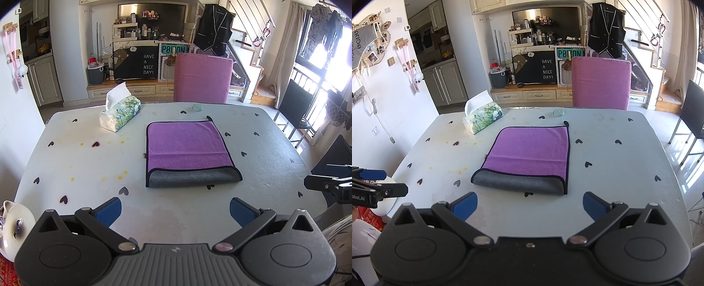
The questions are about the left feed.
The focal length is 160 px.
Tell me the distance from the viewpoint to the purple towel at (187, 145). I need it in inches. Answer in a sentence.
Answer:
The purple towel at (187, 145) is at a depth of 22.9in.
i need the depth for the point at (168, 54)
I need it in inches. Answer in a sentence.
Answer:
Looking through the camera, the point at (168, 54) is about 69.7in away.
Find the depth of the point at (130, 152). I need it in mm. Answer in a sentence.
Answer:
The point at (130, 152) appears at a camera distance of 540mm.
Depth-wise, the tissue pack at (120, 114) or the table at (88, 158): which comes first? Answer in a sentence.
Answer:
Looking at the tissue pack at (120, 114) and the table at (88, 158), the camera sits closer to the table.
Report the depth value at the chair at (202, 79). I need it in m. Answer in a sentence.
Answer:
The camera is separated from the chair at (202, 79) by 1.868m.
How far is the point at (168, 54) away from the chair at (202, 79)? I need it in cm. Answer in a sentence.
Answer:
The distance from the point at (168, 54) to the chair at (202, 79) is 54.6cm.
